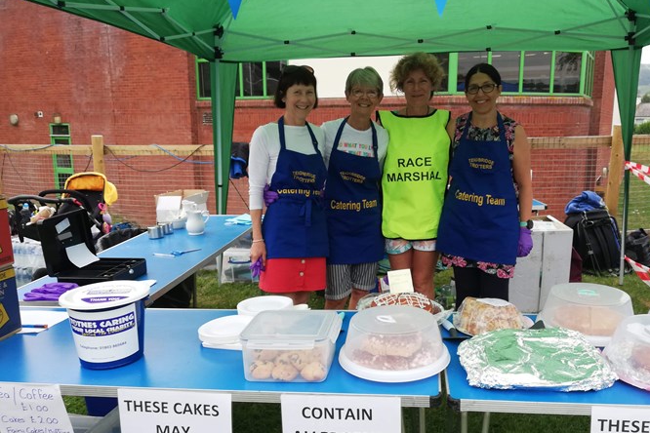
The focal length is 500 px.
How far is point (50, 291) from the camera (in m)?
2.32
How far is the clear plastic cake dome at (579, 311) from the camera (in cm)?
174.6
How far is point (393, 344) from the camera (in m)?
1.52
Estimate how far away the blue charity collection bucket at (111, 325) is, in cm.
157.1
